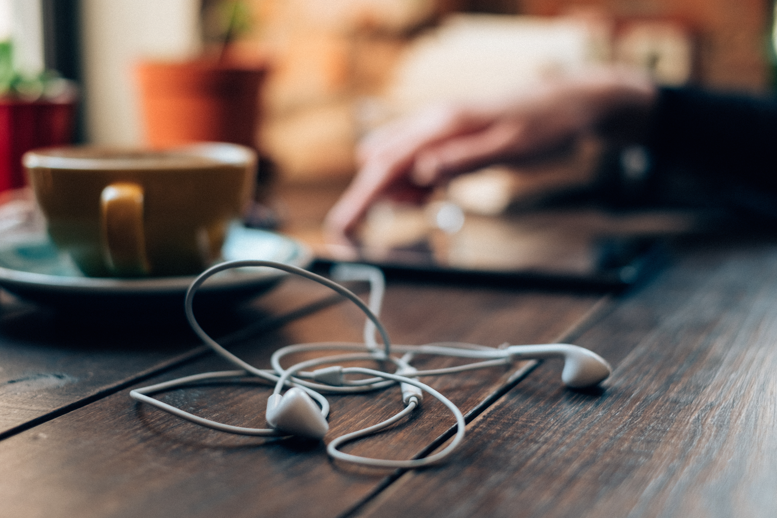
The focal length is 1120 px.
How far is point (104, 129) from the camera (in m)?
1.147
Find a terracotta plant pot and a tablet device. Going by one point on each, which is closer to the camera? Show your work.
Terracotta plant pot: at (199, 103), depth ≈ 84.5 cm
Tablet device: at (513, 245), depth ≈ 66.3 cm
Depths: 66.3 < 84.5
Answer: tablet device
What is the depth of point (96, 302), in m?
0.472
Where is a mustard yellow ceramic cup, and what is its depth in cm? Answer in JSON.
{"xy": [141, 206], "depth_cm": 47.6}
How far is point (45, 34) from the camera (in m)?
1.037
